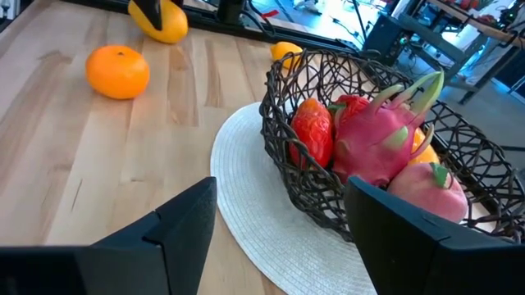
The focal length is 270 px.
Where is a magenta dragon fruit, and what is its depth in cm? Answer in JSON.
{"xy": [374, 134], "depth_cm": 29.8}
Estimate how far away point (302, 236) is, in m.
0.281
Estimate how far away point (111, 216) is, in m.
0.242
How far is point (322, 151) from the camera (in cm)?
31.3
